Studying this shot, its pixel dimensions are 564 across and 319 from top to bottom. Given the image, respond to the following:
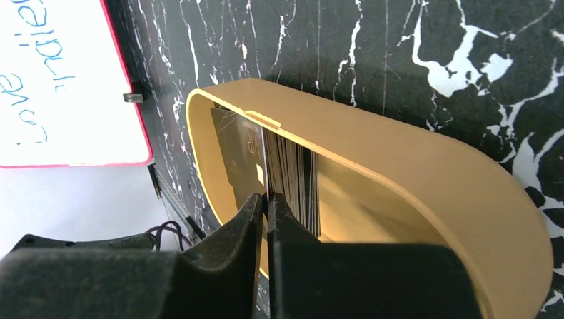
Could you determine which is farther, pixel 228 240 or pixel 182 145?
pixel 182 145

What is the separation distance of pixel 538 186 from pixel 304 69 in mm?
107

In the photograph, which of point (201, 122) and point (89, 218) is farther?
point (89, 218)

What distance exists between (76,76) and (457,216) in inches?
20.78

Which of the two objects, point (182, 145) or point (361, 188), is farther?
point (182, 145)

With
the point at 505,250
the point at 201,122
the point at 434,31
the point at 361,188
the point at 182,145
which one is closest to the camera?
the point at 505,250

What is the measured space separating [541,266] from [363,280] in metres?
0.081

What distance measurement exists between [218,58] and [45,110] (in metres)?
0.404

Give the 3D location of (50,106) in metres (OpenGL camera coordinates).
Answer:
(-0.358, 0.082, -0.474)

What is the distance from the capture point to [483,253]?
7.0 cm

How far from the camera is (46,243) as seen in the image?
28.8 centimetres

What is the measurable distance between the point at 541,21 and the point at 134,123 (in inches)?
20.07

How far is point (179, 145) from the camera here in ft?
1.392

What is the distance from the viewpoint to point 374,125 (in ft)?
0.362

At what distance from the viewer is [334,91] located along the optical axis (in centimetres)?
14.5

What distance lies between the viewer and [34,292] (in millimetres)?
30

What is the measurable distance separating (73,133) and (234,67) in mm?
414

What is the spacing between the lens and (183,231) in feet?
2.030

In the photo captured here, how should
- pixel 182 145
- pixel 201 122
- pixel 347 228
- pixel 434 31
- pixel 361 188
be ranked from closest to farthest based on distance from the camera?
pixel 434 31
pixel 361 188
pixel 347 228
pixel 201 122
pixel 182 145

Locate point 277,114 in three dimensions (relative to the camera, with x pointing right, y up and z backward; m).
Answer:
(-0.002, 0.018, -0.124)

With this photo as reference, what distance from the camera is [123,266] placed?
32mm

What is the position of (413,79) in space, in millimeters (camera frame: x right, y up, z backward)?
(47, 29, -110)

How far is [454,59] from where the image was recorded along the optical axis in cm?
9.6
